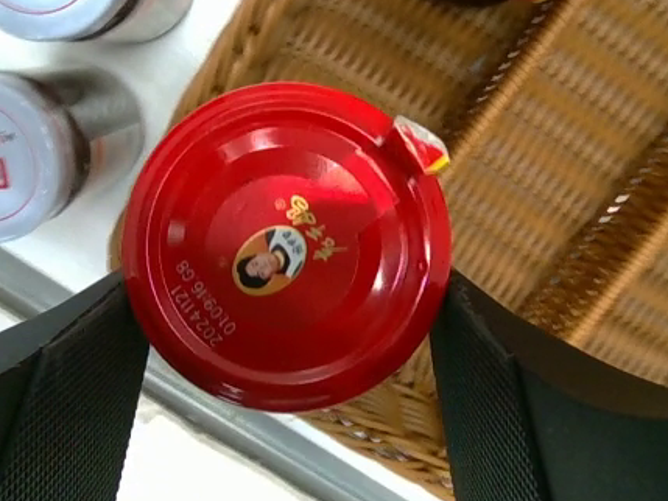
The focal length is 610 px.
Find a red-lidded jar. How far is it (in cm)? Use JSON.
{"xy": [288, 243], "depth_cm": 11.8}
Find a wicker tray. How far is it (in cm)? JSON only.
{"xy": [626, 126], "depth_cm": 28.6}
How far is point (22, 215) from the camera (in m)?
0.218
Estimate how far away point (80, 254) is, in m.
0.323
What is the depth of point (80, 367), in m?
0.097
